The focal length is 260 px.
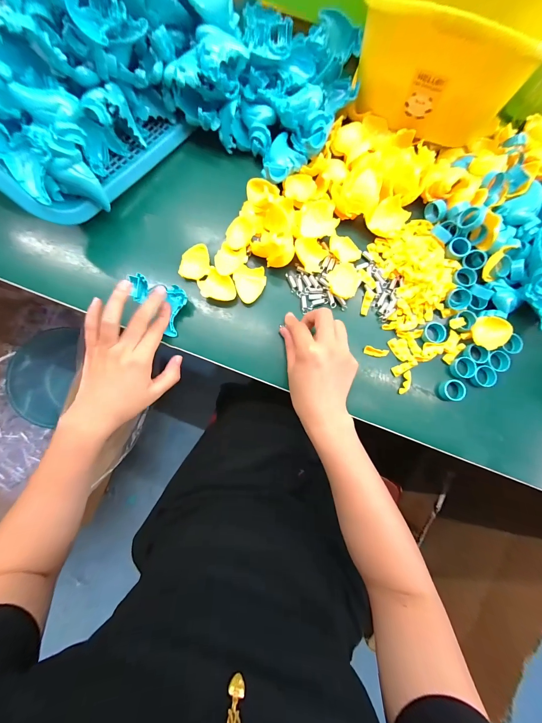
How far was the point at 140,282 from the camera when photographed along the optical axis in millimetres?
304

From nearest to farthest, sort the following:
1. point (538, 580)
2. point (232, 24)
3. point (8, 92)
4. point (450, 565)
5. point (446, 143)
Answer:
1. point (8, 92)
2. point (232, 24)
3. point (446, 143)
4. point (538, 580)
5. point (450, 565)

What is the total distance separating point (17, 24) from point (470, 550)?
121.4 centimetres

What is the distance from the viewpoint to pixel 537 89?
344mm

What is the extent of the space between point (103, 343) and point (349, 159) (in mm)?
370

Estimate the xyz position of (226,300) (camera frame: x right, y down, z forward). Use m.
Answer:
(-0.055, -0.075, 0.328)

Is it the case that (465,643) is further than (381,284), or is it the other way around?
(465,643)

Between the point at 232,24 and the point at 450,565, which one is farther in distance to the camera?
the point at 450,565

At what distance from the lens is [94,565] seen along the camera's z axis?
89.7cm

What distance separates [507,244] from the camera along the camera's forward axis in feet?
1.025

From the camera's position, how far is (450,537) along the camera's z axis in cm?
77.3

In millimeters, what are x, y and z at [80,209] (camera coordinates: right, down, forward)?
(-232, -186, 323)

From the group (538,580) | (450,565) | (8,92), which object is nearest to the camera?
(8,92)

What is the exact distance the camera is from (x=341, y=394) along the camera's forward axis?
0.956ft

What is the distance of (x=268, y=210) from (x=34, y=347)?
37.51 inches

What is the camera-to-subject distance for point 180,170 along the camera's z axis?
379 mm

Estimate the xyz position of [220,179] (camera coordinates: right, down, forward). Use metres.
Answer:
(-0.077, -0.275, 0.401)

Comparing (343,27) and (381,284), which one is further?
(343,27)

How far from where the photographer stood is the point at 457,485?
76.2 centimetres

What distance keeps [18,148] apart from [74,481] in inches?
14.10

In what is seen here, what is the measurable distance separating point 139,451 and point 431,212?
109.4 cm

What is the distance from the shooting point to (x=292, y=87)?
1.114 ft

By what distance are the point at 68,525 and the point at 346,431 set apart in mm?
327
